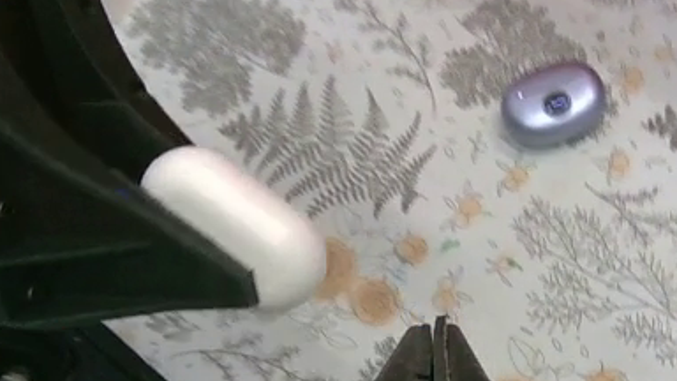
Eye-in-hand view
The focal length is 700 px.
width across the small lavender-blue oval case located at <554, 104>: 6.1 cm.
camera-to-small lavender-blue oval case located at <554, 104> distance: 40.8 cm.
